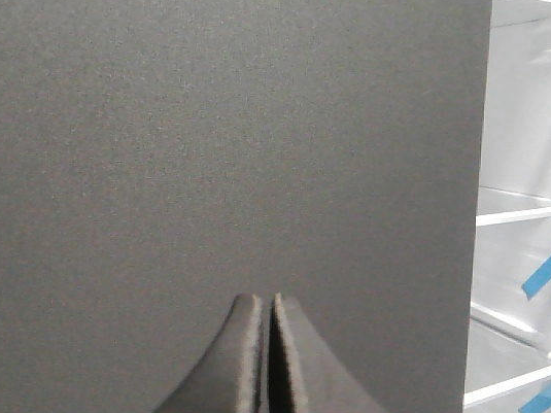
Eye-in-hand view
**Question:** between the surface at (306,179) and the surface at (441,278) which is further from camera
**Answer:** The surface at (441,278).

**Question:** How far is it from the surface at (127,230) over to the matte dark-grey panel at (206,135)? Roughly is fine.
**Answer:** 8 cm.

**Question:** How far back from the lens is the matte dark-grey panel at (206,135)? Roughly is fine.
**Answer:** 32 cm.

